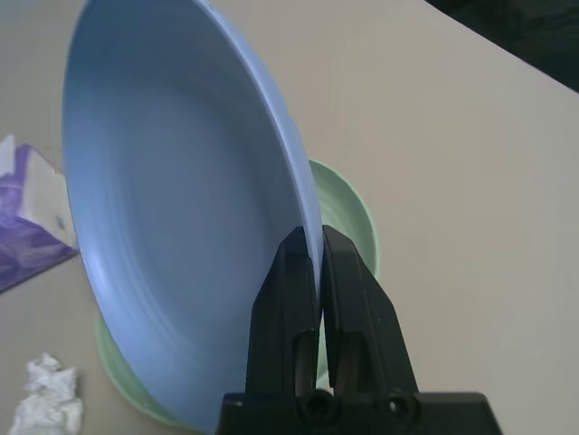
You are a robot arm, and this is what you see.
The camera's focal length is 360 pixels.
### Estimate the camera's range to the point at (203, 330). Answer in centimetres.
about 18.3 cm

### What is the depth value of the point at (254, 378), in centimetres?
about 7.3 cm

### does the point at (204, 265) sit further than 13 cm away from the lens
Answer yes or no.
yes

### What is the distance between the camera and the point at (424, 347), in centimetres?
about 21.3 cm

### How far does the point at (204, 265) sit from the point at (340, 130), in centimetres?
about 20.6 cm

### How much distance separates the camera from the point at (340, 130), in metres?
about 0.333 m

